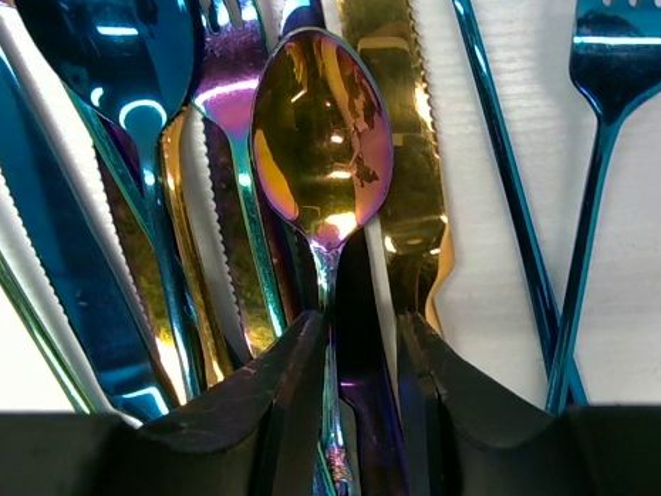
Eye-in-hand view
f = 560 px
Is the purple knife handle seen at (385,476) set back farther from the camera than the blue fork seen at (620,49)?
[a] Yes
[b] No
a
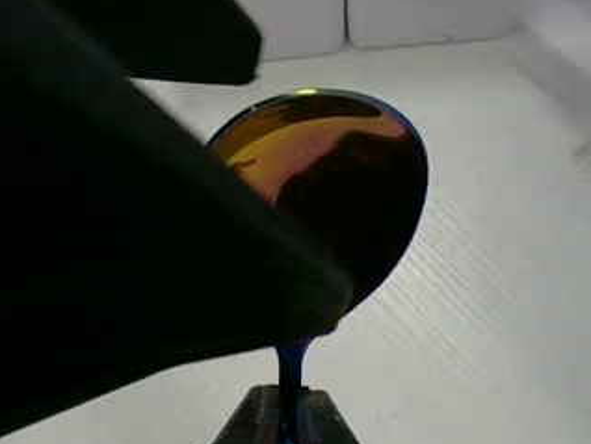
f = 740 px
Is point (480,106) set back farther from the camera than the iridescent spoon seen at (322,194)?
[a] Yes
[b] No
a
